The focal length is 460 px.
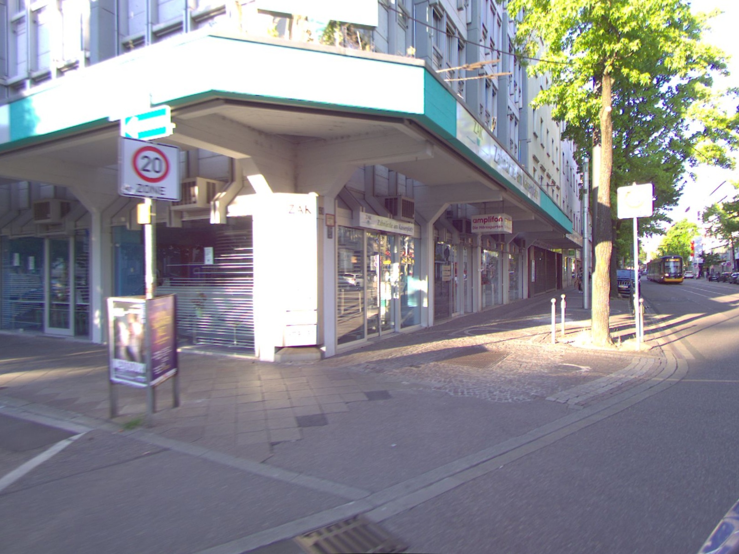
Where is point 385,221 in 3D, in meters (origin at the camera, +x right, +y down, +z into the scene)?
(0.36, -1.11, 9.59)

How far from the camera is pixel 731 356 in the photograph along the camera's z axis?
8.10 metres

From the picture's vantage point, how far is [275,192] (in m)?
7.44

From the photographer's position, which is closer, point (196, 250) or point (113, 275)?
point (113, 275)

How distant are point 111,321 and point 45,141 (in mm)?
3831

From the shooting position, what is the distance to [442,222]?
1405cm

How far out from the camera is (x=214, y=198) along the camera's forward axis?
811 centimetres

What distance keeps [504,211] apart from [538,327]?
5139mm

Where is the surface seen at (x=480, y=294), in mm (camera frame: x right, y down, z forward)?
(3881, 586, 15893)

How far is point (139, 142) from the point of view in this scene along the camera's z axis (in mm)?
4930

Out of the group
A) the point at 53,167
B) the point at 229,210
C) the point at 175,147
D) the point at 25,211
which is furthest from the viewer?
the point at 25,211

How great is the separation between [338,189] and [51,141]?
4.29 m

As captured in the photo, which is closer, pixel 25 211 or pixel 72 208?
pixel 72 208

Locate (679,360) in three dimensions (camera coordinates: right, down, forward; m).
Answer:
(5.37, 1.38, 7.76)

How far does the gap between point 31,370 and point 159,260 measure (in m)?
9.36

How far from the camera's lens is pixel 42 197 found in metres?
10.5

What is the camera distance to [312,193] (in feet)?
24.7

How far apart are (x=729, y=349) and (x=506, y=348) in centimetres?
440

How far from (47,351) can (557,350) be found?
9606 mm

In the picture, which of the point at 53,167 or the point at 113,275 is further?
the point at 113,275

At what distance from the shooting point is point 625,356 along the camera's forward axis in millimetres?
7920

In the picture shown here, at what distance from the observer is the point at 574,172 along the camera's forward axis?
46.2 meters

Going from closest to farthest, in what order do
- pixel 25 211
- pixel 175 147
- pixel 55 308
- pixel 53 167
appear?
pixel 175 147, pixel 53 167, pixel 25 211, pixel 55 308
